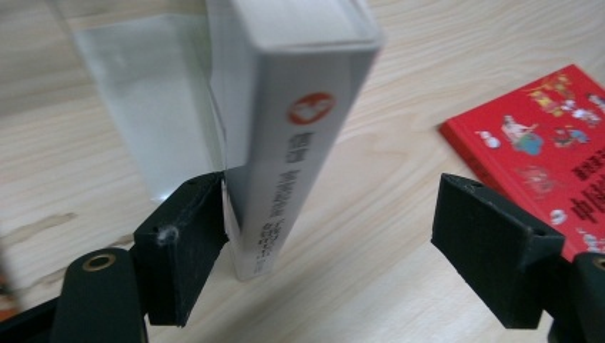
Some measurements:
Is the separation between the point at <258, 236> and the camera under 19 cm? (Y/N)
Y

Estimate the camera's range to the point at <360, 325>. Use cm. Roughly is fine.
14

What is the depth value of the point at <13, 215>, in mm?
136

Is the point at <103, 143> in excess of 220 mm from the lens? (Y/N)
N

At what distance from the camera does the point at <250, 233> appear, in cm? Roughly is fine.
8

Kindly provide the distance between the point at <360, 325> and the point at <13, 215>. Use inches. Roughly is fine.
6

